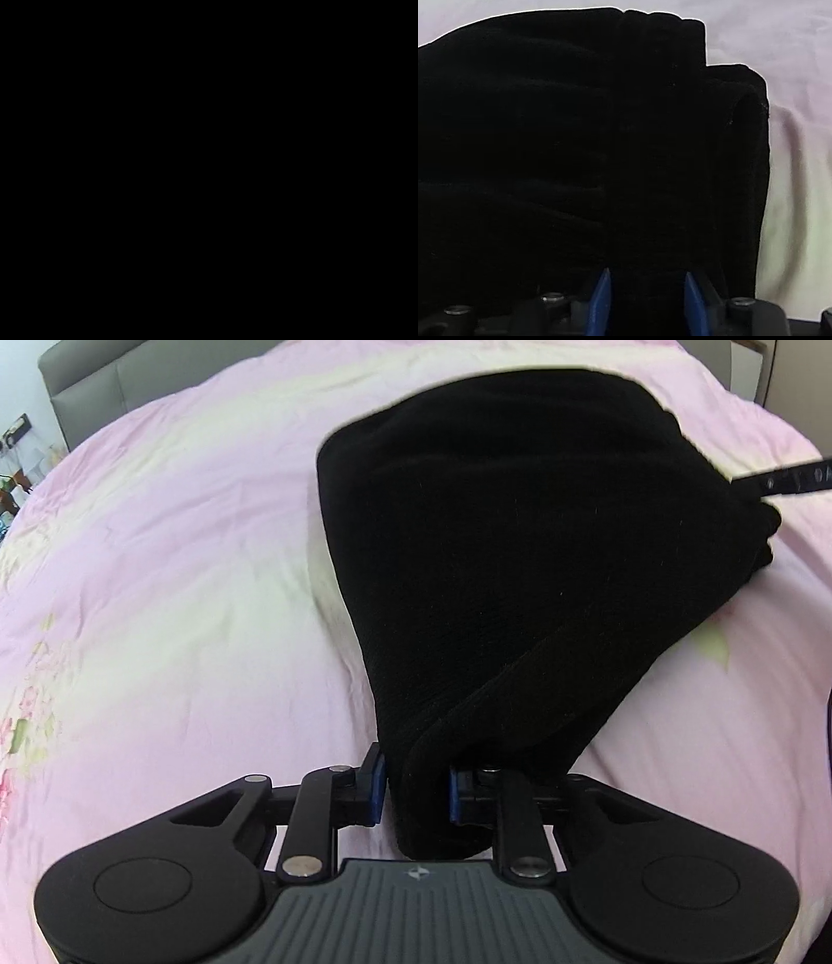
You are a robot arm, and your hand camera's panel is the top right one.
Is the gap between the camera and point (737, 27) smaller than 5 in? No
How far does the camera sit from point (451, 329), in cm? 7.8
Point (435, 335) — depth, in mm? 78
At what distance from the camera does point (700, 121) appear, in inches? 7.1
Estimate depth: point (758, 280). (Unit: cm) 19.5
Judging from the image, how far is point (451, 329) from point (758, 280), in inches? 6.0
